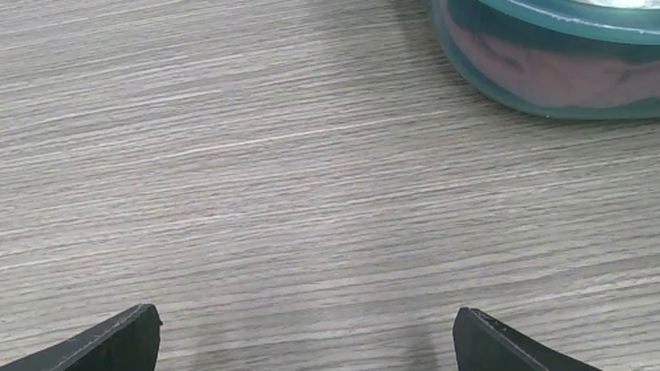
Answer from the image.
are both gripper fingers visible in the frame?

Yes, both tips are.

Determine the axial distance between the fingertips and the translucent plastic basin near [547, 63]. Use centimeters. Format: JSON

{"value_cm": 7.6}

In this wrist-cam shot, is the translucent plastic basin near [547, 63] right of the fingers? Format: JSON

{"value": true}

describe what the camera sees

A grey wood-grain surface with a translucent teal container cut off at the top right and two dark gripper fingertips at the bottom corners.

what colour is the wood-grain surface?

It's grey with lighter streaks.

